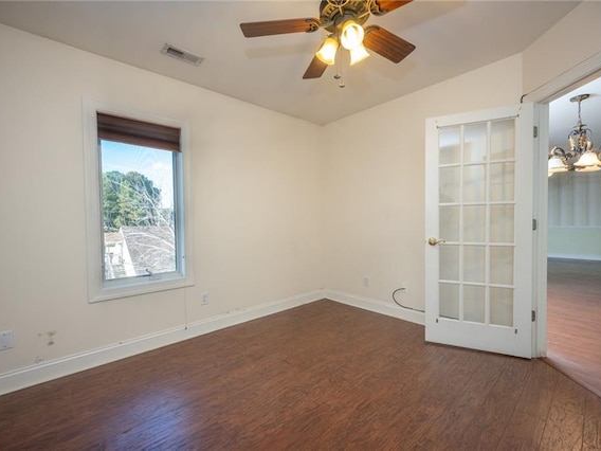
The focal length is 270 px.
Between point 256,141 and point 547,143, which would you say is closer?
point 547,143

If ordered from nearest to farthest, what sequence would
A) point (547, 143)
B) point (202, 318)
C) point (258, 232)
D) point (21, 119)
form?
point (21, 119) → point (547, 143) → point (202, 318) → point (258, 232)

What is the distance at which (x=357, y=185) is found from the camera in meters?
3.78

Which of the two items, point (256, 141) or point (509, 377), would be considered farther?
point (256, 141)

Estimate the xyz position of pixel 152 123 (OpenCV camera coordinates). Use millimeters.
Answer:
(-1440, -992, 2597)

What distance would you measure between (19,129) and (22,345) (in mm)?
1611

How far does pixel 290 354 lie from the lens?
246 centimetres

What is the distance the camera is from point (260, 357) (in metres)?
2.41

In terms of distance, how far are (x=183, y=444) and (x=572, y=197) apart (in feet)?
35.7

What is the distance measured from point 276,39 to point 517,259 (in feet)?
8.95

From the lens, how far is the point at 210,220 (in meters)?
3.01

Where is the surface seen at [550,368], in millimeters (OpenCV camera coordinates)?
(1975, 1135, 2193)

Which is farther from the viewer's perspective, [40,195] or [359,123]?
[359,123]

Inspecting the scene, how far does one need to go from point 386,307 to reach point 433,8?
295 cm

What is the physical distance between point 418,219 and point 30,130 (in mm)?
3642

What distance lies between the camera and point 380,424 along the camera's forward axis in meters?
1.61

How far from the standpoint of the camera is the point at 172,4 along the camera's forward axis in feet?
5.92

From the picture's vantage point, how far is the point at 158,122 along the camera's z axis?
2.63 m

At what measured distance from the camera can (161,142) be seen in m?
2.63

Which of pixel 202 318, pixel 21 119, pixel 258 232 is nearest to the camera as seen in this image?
pixel 21 119

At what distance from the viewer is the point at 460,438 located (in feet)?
4.92

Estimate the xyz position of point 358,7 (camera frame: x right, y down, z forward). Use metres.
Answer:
(0.32, -1.21, 1.51)

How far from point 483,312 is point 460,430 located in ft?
4.24
